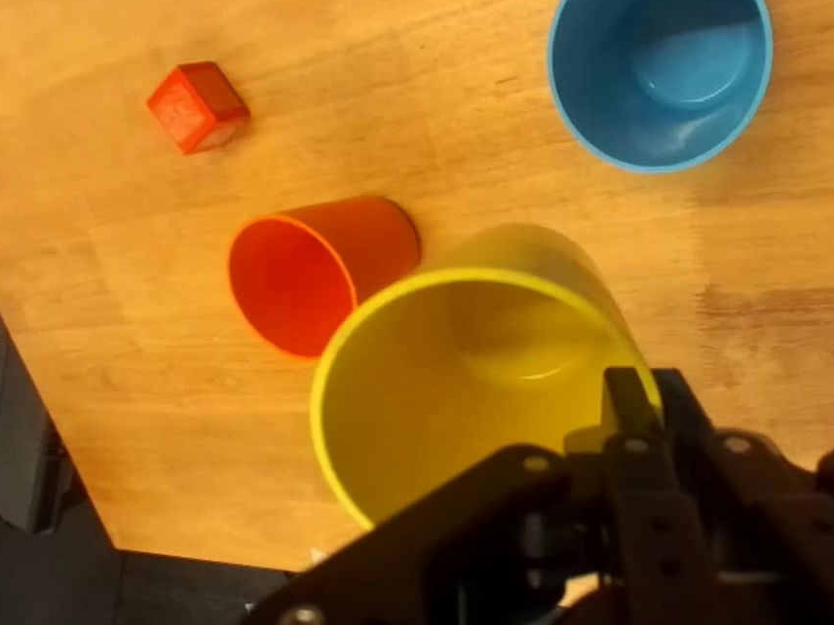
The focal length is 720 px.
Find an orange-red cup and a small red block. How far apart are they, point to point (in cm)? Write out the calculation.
Orange-red cup: at (320, 274), depth ≈ 41.5 cm
Small red block: at (199, 108), depth ≈ 39.4 cm
Offset across the image ≈ 10.8 cm
Depth offset = 41.5 − 39.4 = 2.1 cm
Distance = √(offset across the image² + depth offset²) = √(10.8² + 2.1²) = 11.0 cm
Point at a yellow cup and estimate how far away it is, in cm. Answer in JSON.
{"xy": [463, 364], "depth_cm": 23.2}
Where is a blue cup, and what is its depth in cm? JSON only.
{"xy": [662, 40], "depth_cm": 31.5}
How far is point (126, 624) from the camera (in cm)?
212.0
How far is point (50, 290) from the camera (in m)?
0.552
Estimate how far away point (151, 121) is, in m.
0.444
